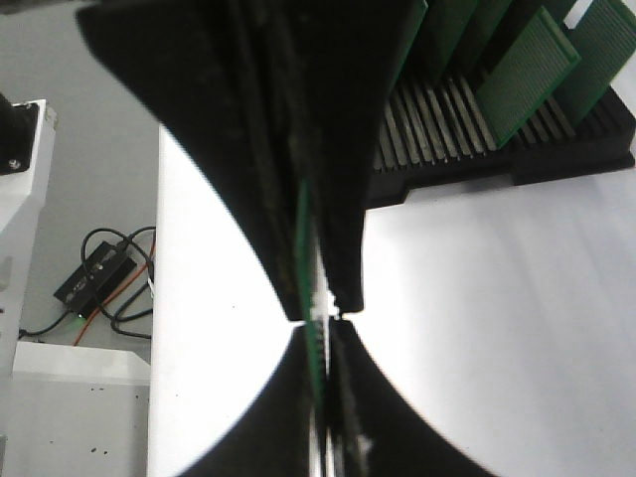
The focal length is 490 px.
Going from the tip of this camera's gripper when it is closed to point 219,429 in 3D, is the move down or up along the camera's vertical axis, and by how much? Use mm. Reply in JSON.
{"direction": "down", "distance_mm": 96}

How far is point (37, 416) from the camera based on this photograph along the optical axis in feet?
1.946

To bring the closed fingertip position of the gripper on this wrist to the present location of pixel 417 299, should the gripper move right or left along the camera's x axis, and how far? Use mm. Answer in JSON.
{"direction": "right", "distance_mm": 69}

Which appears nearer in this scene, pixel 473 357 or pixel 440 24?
pixel 473 357

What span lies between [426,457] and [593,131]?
1.168ft

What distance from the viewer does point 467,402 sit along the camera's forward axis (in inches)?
12.03

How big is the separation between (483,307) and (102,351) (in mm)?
793

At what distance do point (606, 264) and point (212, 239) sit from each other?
0.931 feet

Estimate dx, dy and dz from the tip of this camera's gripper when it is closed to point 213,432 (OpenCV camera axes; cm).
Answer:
(-6.7, 9.8, 19.5)

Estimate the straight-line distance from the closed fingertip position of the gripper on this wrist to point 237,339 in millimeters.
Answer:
235

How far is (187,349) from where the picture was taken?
339 millimetres

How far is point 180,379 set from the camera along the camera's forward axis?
330mm

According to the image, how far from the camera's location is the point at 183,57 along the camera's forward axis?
73mm

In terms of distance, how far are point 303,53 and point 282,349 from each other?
283 mm

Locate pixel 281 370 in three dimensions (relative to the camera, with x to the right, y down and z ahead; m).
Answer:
(-0.006, 0.026, 0.091)

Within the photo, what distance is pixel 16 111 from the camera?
17.61 inches

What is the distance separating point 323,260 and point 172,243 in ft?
0.998

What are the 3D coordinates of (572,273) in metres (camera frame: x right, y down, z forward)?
(0.177, 0.032, 0.339)

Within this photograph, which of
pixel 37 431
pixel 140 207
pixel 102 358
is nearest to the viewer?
pixel 37 431

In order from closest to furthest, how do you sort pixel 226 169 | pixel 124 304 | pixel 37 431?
pixel 226 169, pixel 37 431, pixel 124 304

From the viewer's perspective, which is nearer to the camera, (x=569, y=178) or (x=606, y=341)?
(x=606, y=341)

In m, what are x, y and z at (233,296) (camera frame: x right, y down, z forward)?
(-0.059, 0.050, 0.355)

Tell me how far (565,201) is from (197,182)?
0.945ft

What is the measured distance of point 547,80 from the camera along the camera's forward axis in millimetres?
321

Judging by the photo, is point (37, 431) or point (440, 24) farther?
point (37, 431)

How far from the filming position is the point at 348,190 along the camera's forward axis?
89 millimetres

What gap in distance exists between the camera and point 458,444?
11.61 inches
